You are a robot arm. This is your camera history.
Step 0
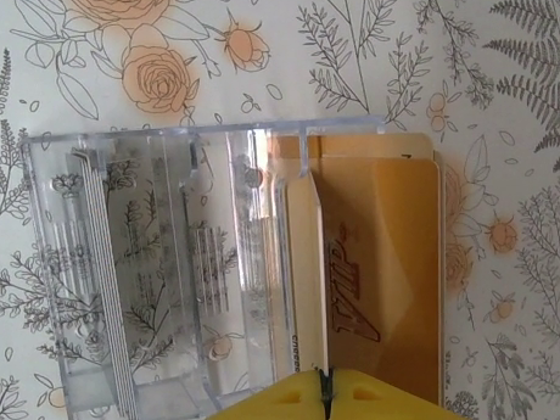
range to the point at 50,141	7.5 inches
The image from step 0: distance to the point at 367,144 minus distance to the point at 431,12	-4.2 inches
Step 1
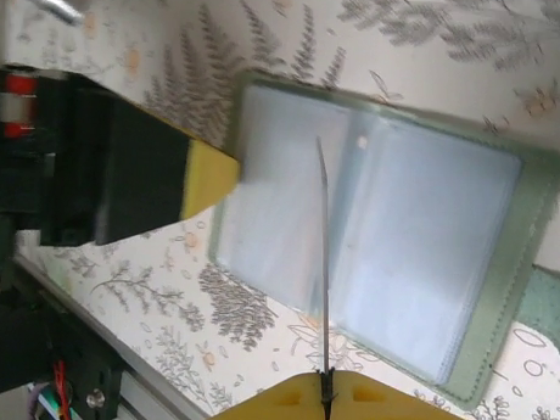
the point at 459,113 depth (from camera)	6.9 inches
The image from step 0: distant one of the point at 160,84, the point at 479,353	the point at 479,353
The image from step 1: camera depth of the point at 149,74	11.8 inches
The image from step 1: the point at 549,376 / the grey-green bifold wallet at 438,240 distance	2.5 inches
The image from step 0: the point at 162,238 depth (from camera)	8.2 inches
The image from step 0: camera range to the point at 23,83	7.3 inches
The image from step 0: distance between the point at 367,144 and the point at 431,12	5.6 inches
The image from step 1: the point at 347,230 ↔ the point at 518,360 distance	3.3 inches
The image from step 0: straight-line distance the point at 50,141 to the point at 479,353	9.7 inches
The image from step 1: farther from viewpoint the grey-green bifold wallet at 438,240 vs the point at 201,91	the point at 201,91
